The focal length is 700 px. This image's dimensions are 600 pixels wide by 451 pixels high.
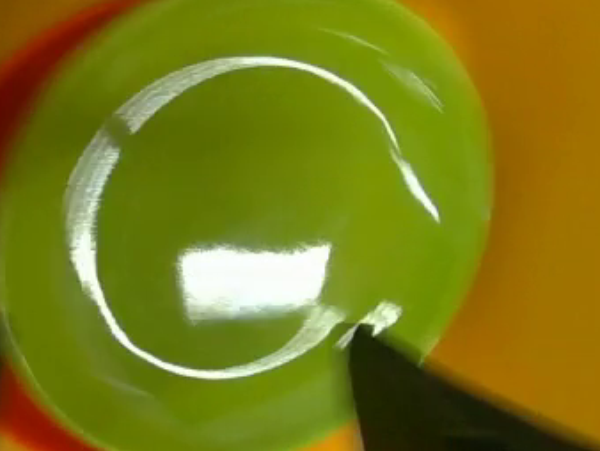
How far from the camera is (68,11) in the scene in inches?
6.98

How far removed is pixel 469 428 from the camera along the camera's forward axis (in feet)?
0.294

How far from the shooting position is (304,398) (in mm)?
212

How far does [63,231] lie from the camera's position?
16.7cm

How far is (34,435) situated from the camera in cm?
21.0

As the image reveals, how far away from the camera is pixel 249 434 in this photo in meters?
0.206
